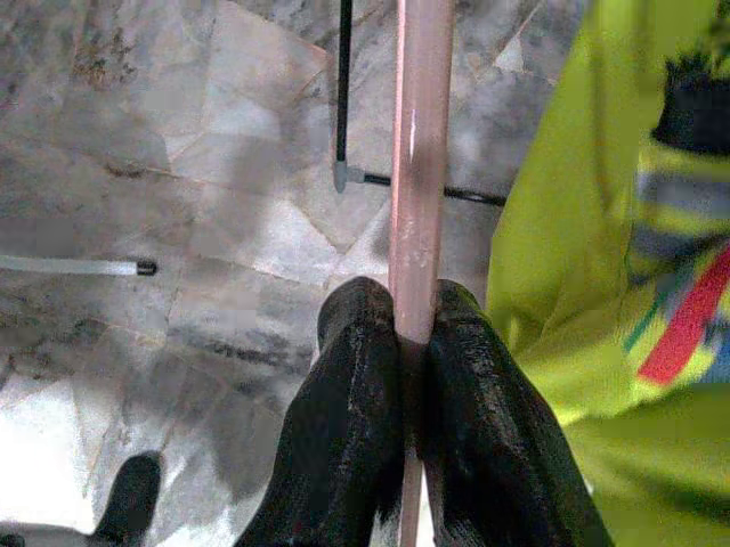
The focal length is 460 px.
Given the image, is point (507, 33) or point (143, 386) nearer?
point (143, 386)

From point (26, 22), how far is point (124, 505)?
102.2 cm

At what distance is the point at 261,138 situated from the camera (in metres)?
0.89

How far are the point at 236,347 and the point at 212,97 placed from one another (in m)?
0.52

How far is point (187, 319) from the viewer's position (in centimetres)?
76.6

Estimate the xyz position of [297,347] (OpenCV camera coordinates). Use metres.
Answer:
(-0.111, 0.126, 0.749)

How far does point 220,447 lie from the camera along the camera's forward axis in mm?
698

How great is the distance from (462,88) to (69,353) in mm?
868

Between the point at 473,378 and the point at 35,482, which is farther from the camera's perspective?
the point at 35,482

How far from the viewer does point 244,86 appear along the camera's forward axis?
936mm

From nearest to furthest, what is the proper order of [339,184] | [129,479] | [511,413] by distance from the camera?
[511,413] → [129,479] → [339,184]

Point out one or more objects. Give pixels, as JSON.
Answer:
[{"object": "smooth pale-pink plastic hanger", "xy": [419, 171]}]

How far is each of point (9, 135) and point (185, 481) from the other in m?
0.76

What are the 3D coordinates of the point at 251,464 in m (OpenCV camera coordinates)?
(-0.171, 0.292, 0.689)

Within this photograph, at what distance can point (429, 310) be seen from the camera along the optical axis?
0.248 feet

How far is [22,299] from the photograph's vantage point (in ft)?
2.57

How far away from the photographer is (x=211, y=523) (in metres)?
0.66

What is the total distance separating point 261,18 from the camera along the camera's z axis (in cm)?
100.0
